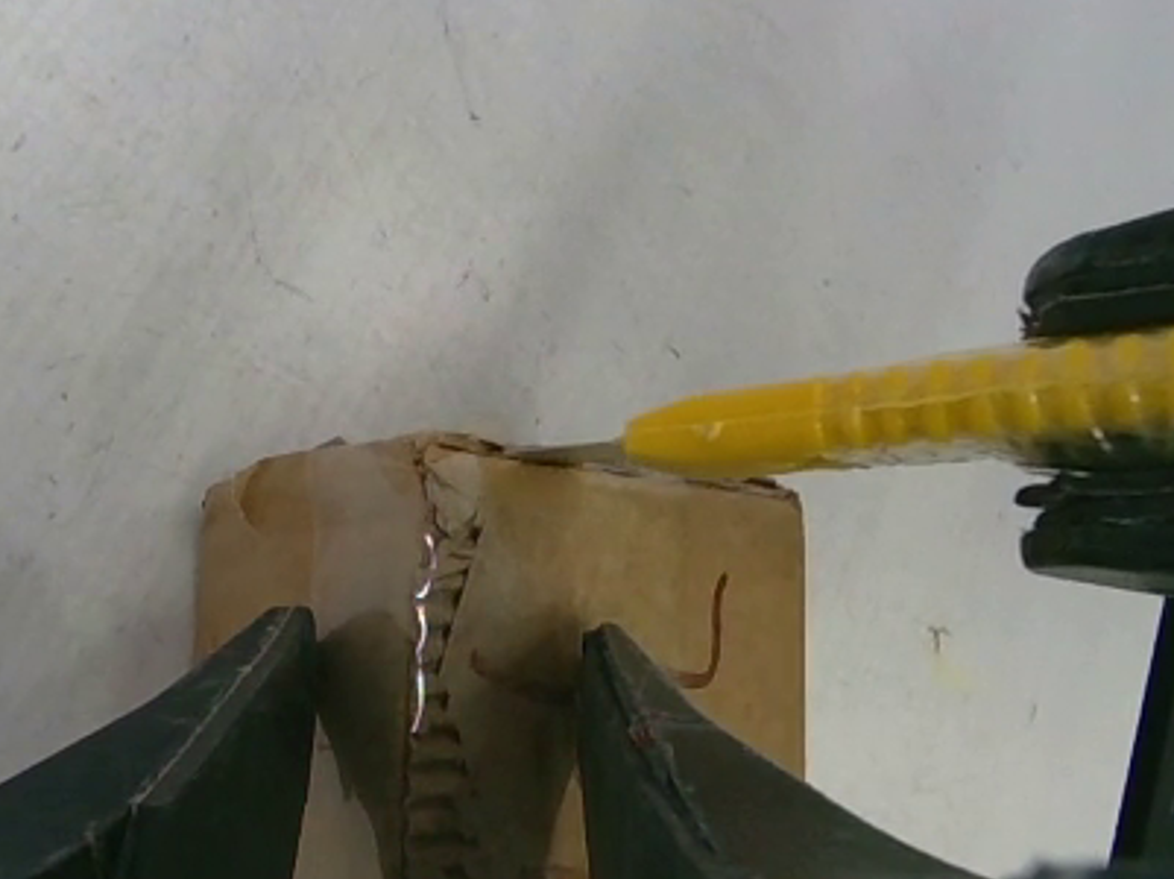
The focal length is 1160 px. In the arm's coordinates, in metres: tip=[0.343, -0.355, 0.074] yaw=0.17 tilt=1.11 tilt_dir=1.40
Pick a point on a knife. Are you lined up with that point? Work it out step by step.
Knife: pixel (926, 405)
Spot straight below the gripper: (441, 646)
Offset right in the picture ≈ 0.015 m
Offset up in the picture ≈ 0.023 m
Picture right, in the arm's axes = (cos(yaw), sin(yaw)) = (cos(0.17), sin(0.17)) = (0.986, 0.169)
Picture up, in the arm's axes = (-sin(yaw), cos(yaw)) = (-0.169, 0.986)
Move = offset right × picture right + offset up × picture up = 0.015 × (0.986, 0.169) + 0.023 × (-0.169, 0.986) = (0.011, 0.025) m
Goal = tip + move = (0.343, -0.355) + (0.011, 0.025) = (0.354, -0.330) m
Distance to move = √(0.011² + 0.025²) = 0.027 m
Lined up (within 0.02 m)? 0.027 ≥ 0.02, so no
